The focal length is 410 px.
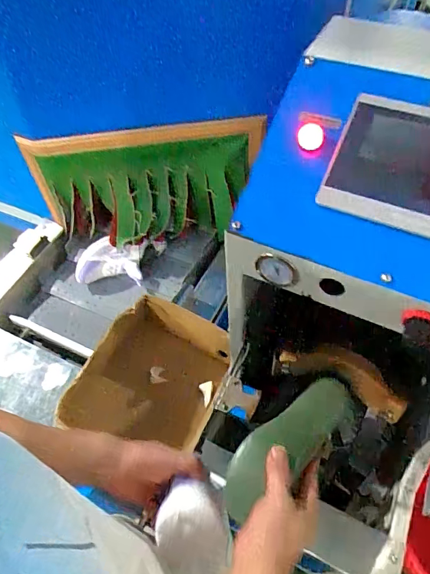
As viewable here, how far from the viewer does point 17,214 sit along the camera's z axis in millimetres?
1253

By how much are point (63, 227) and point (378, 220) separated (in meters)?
0.95

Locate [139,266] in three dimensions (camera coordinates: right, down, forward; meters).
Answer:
(-0.202, -0.055, 1.113)

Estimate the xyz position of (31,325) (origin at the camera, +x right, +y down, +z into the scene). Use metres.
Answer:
(-0.454, 0.094, 1.021)

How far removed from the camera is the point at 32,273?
1119 millimetres

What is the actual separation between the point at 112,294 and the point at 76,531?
785 millimetres

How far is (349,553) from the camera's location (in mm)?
655

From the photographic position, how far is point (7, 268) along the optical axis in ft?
3.63

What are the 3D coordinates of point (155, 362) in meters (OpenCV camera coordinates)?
(-0.132, 0.169, 0.919)

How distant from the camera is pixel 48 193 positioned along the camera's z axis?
3.588 ft

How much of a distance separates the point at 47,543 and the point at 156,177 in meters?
0.91

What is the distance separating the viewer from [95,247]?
3.607ft

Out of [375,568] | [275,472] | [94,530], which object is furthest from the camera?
[375,568]

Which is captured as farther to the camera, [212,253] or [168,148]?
[212,253]

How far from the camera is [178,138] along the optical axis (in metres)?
0.96

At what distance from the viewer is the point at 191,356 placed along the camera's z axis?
920 millimetres

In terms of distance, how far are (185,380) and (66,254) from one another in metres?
0.54

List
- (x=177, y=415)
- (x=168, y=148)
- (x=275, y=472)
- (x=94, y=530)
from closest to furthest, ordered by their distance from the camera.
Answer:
(x=94, y=530)
(x=275, y=472)
(x=177, y=415)
(x=168, y=148)

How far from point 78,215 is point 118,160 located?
0.692ft

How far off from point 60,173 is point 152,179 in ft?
0.75

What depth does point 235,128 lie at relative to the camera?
96.1cm

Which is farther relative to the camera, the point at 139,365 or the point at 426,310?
the point at 139,365

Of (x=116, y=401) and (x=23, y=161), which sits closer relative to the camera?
(x=116, y=401)
